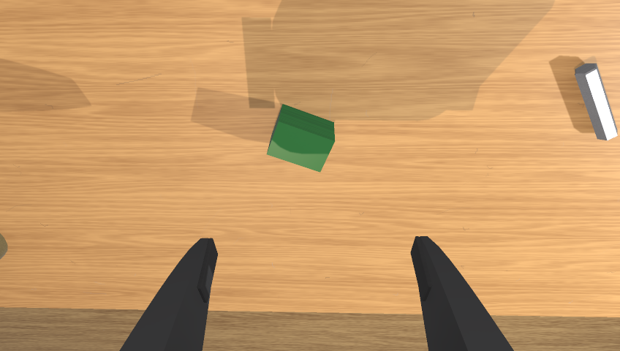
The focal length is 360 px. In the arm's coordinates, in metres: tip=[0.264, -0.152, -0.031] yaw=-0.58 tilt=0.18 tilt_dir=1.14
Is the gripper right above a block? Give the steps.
Block: pixel (301, 138)
Where the gripper would land: (316, 167)
Gap right in the image ≈ -0.007 m
Gap up in the image ≈ 0.017 m
Image right, in the arm's axes = (cos(yaw), sin(yaw)) = (cos(-0.58), sin(-0.58)) = (0.836, -0.548)
Image up, in the arm's axes = (-sin(yaw), cos(yaw)) = (0.548, 0.836)
Move = gap right × image right + gap up × image up = -0.007 × (0.836, -0.548) + 0.017 × (0.548, 0.836) = (0.003, 0.018) m
New position = tip + move = (0.264, -0.152) + (0.003, 0.018) = (0.267, -0.134) m
Distance to move = √(0.003² + 0.018²) = 0.018 m
Lined up (within 0.02 m)? 0.018 < 0.02, so yes
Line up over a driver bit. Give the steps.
Driver bit: pixel (596, 101)
Where the gripper would land: (316, 167)
Gap right in the image ≈ 0.135 m
Gap up in the image ≈ 0.031 m
Image right, in the arm's axes = (cos(yaw), sin(yaw)) = (cos(-0.58), sin(-0.58)) = (0.836, -0.548)
Image up, in the arm's axes = (-sin(yaw), cos(yaw)) = (0.548, 0.836)
Move = gap right × image right + gap up × image up = 0.135 × (0.836, -0.548) + 0.031 × (0.548, 0.836) = (0.130, -0.048) m
New position = tip + move = (0.264, -0.152) + (0.130, -0.048) = (0.394, -0.200) m
Distance to move = √(0.130² + (-0.048)²) = 0.139 m
Lined up before moving (within 0.02 m)? 0.139 ≥ 0.02, so no
